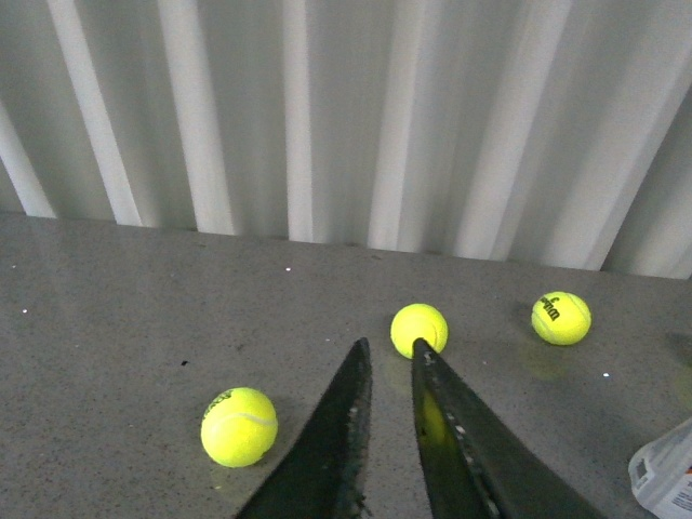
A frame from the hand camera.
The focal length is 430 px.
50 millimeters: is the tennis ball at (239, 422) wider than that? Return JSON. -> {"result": true}
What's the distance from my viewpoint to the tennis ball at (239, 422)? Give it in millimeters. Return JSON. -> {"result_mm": 369}
